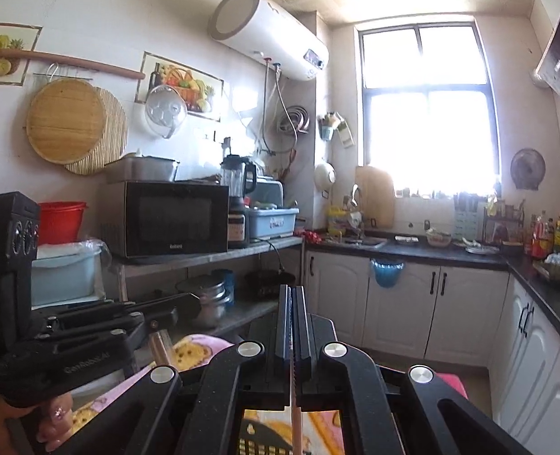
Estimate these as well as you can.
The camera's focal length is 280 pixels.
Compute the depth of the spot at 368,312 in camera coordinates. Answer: about 1548 mm
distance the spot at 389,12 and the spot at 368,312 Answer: about 2449 mm
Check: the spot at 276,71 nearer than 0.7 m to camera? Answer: no
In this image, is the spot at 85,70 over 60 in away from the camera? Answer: no
